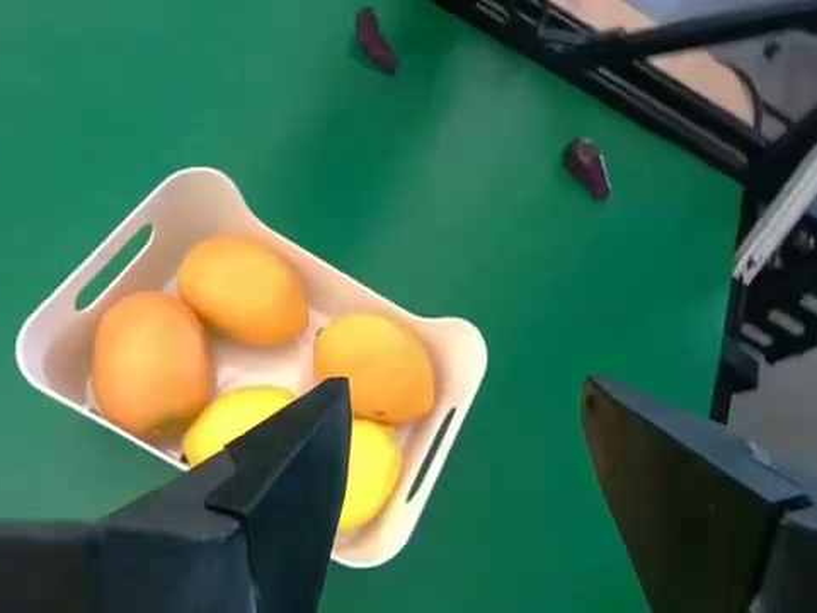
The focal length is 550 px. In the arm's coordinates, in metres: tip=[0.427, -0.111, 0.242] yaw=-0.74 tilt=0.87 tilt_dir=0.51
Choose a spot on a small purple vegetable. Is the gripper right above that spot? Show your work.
Small purple vegetable: pixel (584, 162)
Where the gripper would land: (286, 522)
Error right in the image ≈ 0.219 m
Error up in the image ≈ 0.292 m
Image right, in the arm's axes = (cos(yaw), sin(yaw)) = (cos(-0.74), sin(-0.74)) = (0.738, -0.674)
Image up, in the arm's axes = (-sin(yaw), cos(yaw)) = (0.674, 0.738)
Move = error right × image right + error up × image up = 0.219 × (0.738, -0.674) + 0.292 × (0.674, 0.738) = (0.358, 0.068) m
Goal = tip + move = (0.427, -0.111) + (0.358, 0.068) = (0.785, -0.043) m
Distance to move = √(0.358² + 0.068²) = 0.364 m
Lined up (within 0.02 m)? 0.364 ≥ 0.02, so no
